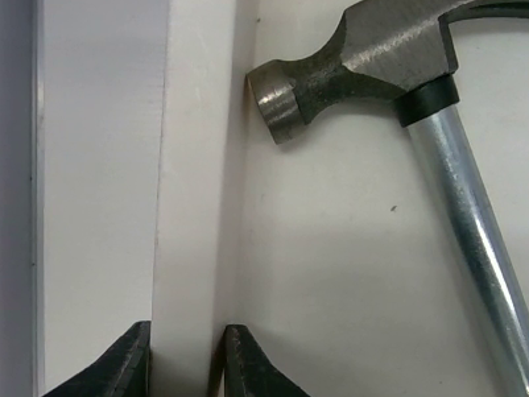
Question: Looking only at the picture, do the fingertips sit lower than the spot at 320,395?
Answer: No.

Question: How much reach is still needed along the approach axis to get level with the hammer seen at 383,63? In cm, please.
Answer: 3.1cm.

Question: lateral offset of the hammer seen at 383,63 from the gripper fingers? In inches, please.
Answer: 1.8in to the right, more or less.

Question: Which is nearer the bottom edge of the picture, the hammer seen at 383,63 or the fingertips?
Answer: The fingertips are closer to the bottom edge than the hammer seen at 383,63.

